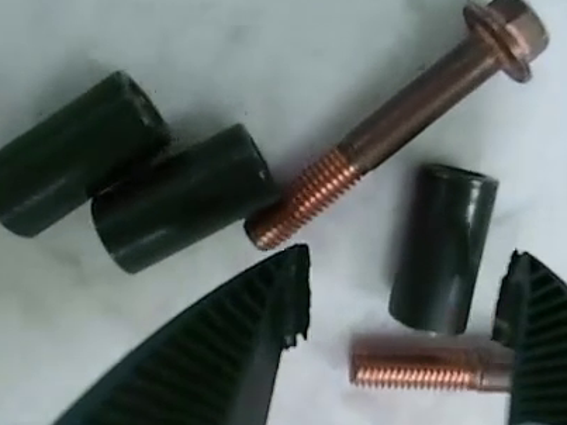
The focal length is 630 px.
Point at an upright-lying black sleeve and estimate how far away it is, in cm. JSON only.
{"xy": [446, 246], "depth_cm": 12.7}
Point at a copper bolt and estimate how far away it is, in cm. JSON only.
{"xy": [398, 124], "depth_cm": 12.8}
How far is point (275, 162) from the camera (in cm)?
13.4
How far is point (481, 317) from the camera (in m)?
0.145
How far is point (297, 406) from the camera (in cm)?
14.4
